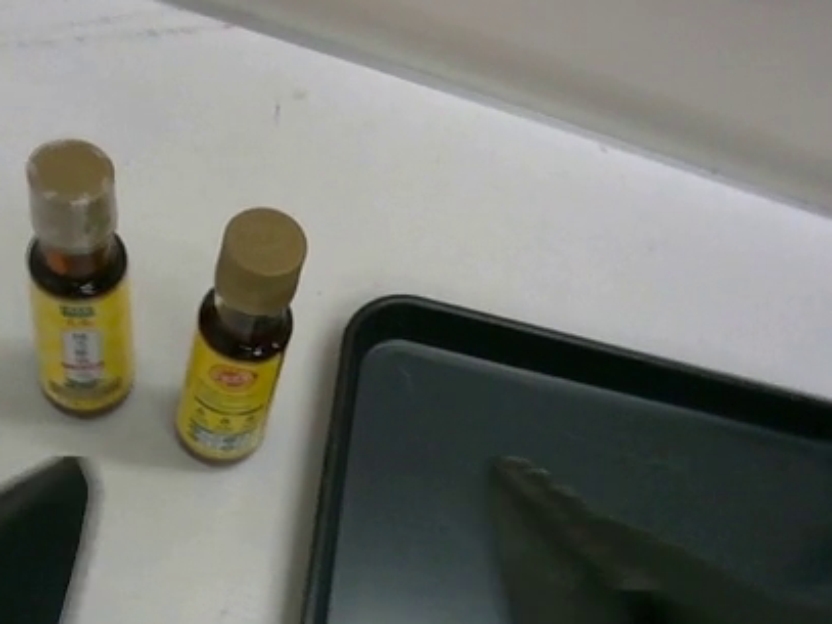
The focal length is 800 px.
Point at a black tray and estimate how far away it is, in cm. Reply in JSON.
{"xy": [786, 487], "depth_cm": 44.9}
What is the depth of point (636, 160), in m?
0.55
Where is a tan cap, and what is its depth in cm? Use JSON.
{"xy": [264, 248], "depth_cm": 26.2}
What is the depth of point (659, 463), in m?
0.44
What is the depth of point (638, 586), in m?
0.08
